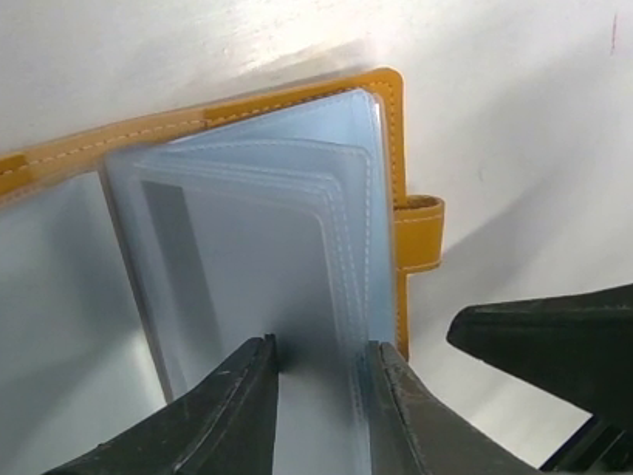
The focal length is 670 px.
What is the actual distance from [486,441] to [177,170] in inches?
3.72

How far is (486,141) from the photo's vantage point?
250mm

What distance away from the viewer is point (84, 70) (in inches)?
6.04

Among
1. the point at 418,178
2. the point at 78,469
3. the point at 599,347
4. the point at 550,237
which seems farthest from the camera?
the point at 550,237

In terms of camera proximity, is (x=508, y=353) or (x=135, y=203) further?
(x=508, y=353)

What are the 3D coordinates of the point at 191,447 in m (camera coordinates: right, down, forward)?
(-0.016, 0.026, 0.083)

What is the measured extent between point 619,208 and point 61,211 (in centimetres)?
27.1

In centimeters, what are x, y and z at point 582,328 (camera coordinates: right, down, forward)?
(7.7, 2.7, 19.1)

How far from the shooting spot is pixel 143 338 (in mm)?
180

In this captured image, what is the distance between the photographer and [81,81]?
0.504 feet

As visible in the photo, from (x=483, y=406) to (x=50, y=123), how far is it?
0.22 metres

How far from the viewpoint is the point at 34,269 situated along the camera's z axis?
15.7 cm

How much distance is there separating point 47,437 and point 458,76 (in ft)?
0.55

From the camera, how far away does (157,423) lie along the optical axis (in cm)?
9.4

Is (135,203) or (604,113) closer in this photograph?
(135,203)

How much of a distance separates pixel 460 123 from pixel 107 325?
0.14m

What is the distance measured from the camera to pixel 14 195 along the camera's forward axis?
151 mm

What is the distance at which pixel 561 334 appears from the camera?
0.20 metres

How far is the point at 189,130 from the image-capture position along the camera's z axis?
0.567ft

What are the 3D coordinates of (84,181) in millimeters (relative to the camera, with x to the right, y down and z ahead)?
(-54, -13, 159)

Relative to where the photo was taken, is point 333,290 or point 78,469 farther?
point 333,290

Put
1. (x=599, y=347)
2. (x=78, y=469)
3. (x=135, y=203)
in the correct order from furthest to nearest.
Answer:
(x=599, y=347)
(x=135, y=203)
(x=78, y=469)

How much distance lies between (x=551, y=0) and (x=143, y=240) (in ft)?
0.59
